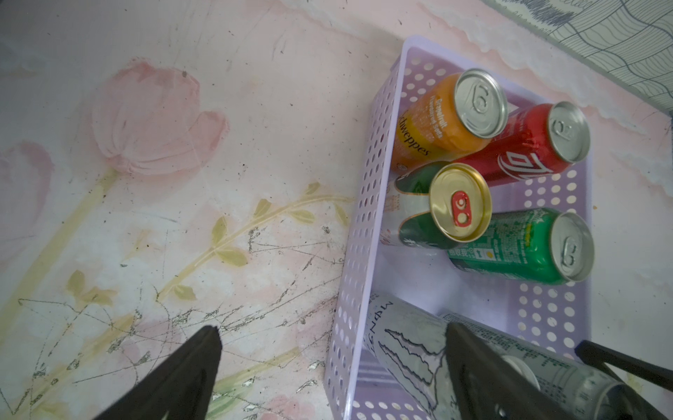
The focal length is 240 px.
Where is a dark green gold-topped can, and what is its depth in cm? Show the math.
Pixel: (460, 201)
Edges: (433, 247), (441, 162)
Apparent size = √((441 − 433)² + (247 − 162)²) = 85 px
Real size ≈ 6.0 cm
Depth = focal length × real size ÷ apparent size = 240 × 6.0 ÷ 85 = 16.9 cm
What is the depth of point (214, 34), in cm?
25.1
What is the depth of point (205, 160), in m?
0.235
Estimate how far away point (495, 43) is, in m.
0.371
